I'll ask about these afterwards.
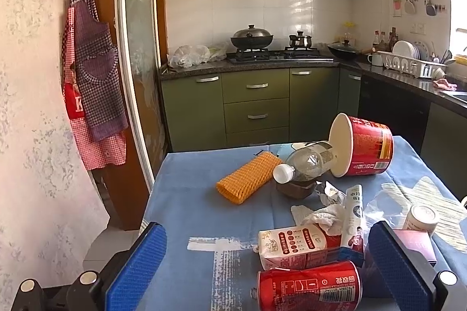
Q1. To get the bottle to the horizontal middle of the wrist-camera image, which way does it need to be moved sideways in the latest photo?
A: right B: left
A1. B

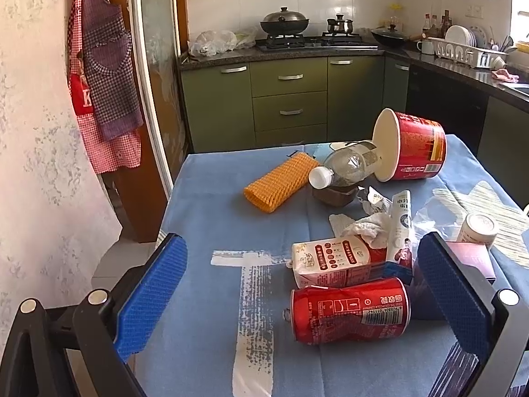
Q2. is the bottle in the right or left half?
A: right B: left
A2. A

